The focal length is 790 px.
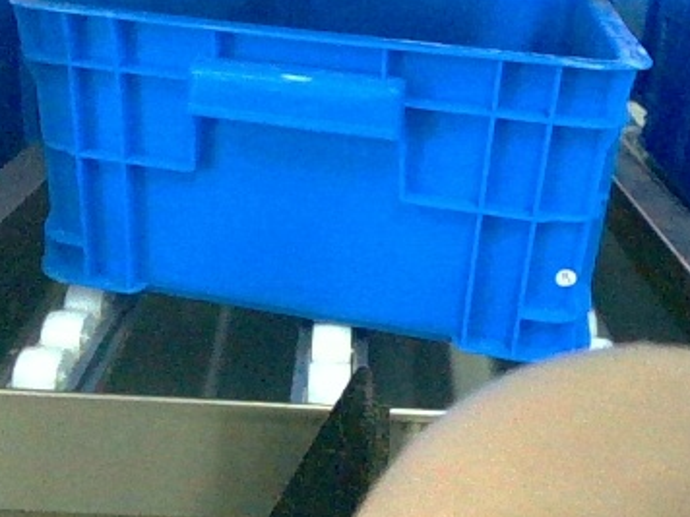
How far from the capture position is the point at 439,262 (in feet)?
1.333

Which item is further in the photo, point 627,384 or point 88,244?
point 88,244

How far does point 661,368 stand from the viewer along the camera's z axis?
0.272 ft

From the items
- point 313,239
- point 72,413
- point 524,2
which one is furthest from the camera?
point 524,2

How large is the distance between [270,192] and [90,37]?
120mm

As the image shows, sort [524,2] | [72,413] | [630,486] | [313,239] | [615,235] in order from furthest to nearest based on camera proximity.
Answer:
[524,2]
[615,235]
[313,239]
[72,413]
[630,486]

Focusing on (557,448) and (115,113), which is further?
(115,113)

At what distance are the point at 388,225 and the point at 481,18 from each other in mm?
411

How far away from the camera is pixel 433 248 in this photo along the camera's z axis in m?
0.404

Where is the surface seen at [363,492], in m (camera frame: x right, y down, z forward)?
(0.002, 0.028, 0.095)

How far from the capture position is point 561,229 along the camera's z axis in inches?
15.09

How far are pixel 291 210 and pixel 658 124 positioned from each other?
1.602 feet

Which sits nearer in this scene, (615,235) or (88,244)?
(88,244)

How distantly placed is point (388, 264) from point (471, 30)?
41.1cm

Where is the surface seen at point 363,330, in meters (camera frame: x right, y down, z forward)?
(0.011, 0.040, 0.444)

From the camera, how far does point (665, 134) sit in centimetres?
73.0

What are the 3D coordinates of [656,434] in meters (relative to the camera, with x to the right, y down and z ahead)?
(0.030, 0.017, 0.075)

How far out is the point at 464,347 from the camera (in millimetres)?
423

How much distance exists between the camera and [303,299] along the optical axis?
43.8 cm

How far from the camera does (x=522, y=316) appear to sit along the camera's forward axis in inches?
15.77

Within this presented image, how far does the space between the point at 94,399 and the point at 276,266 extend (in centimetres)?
12.2

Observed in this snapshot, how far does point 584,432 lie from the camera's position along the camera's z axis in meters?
0.076
